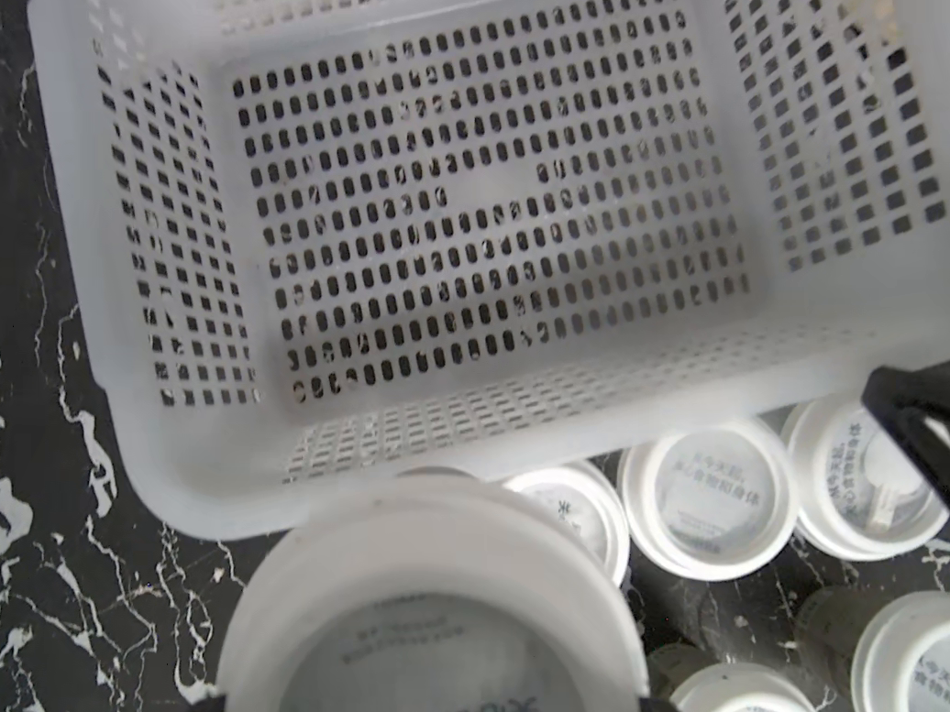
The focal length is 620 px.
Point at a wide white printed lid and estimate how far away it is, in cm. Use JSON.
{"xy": [709, 501], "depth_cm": 26.2}
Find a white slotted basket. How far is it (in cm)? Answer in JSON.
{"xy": [532, 154], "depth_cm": 33.0}
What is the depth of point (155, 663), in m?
0.32
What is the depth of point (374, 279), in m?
0.32
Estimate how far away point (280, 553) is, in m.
0.09
